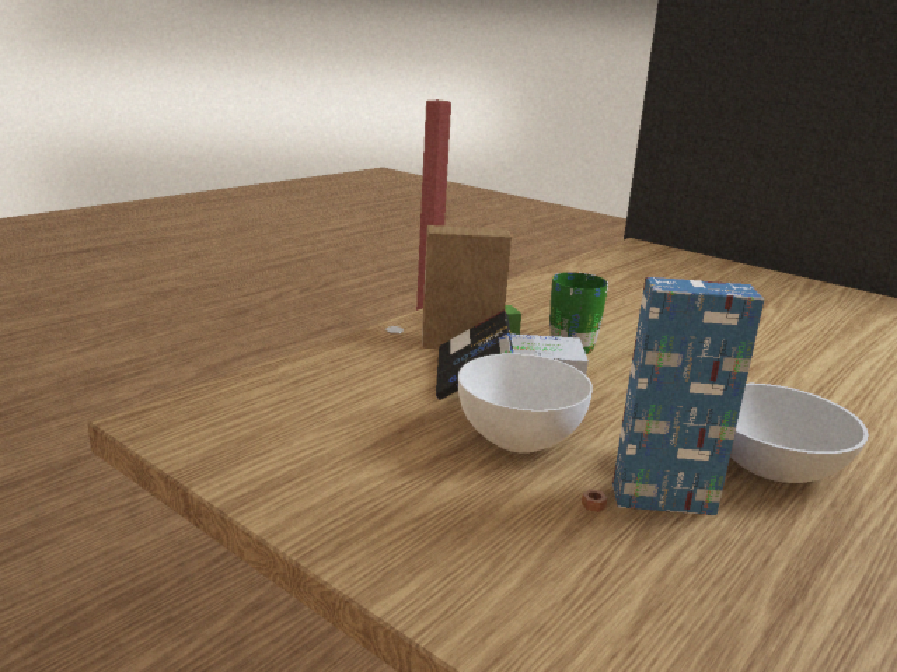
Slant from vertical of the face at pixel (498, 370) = 10°
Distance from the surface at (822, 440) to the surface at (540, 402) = 9 inches
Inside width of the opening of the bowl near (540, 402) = 4 inches
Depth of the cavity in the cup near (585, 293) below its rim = 3 inches
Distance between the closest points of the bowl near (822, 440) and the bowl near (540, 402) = 4 inches
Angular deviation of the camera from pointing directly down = 68°
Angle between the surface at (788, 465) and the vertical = 24°
